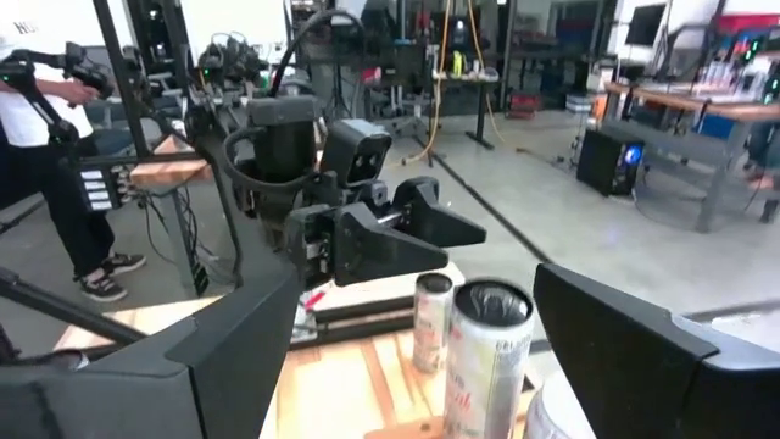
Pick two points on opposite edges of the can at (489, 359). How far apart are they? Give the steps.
Physical size ≈ 5.6 cm
Edge pixels: (448, 357), (525, 362)
Size in pixels = √((525 − 448)² + (362 − 357)²) = 77 px
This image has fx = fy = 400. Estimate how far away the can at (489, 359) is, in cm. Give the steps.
Depth = focal length × physical size / size in pixels = 400 × 5.6 / 77 = 29.1 cm
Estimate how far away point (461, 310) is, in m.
0.281
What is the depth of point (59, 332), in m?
1.919
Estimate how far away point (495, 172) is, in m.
3.858
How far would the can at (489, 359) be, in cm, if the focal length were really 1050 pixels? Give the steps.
Depth = focal length × physical size / size in pixels = 1050 × 5.6 / 77 = 76.4 cm
